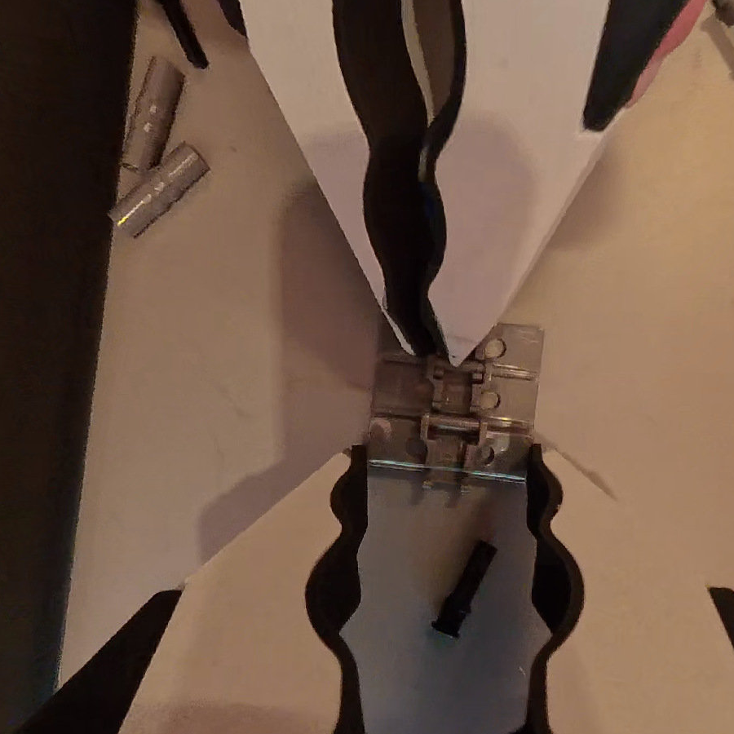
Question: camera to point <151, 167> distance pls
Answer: 17.1 cm from the camera.

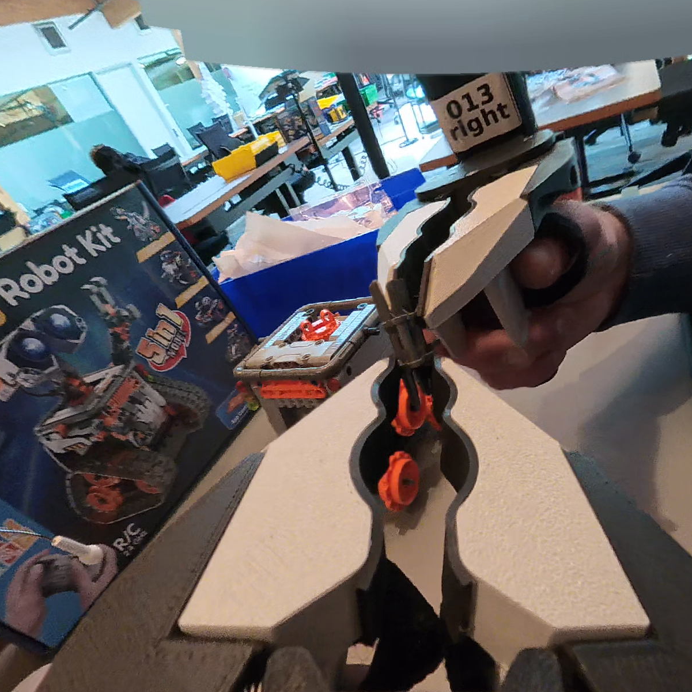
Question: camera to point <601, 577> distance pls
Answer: 6.0 cm from the camera.

